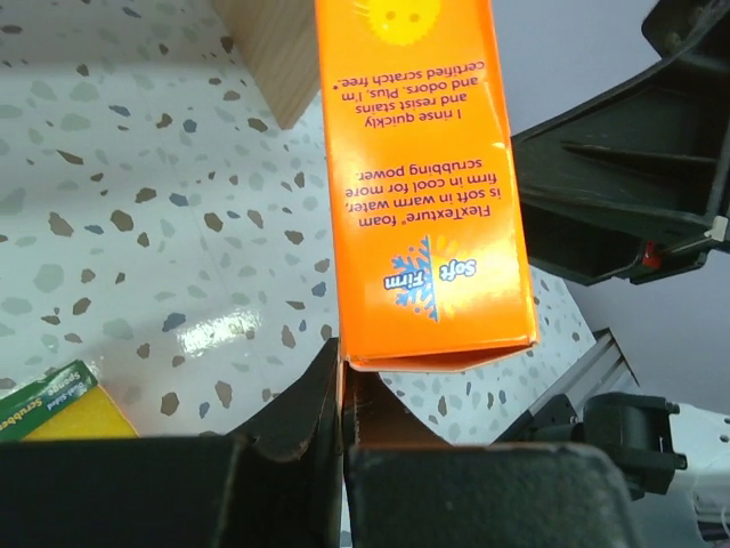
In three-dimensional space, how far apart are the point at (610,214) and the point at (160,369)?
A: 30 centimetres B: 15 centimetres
A

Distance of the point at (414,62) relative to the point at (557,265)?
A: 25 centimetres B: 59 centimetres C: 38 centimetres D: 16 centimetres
D

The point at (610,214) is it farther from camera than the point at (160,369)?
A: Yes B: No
B

